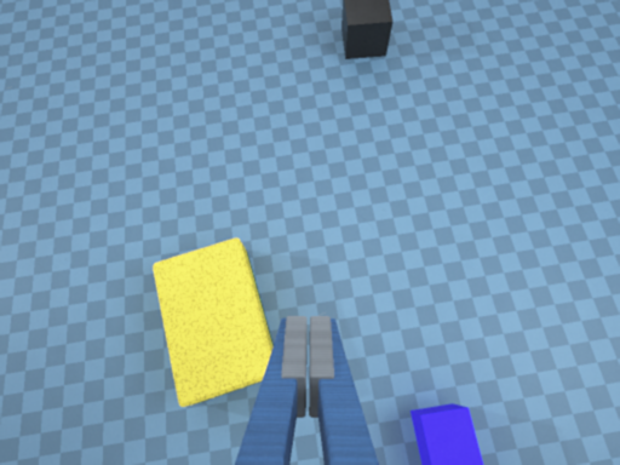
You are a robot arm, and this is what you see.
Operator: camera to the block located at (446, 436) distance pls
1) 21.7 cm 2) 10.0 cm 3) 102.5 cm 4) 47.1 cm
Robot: 1)
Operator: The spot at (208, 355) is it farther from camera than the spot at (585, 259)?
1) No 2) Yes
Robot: 1)
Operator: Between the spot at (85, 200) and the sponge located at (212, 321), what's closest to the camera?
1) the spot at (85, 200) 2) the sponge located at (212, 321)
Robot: 2)
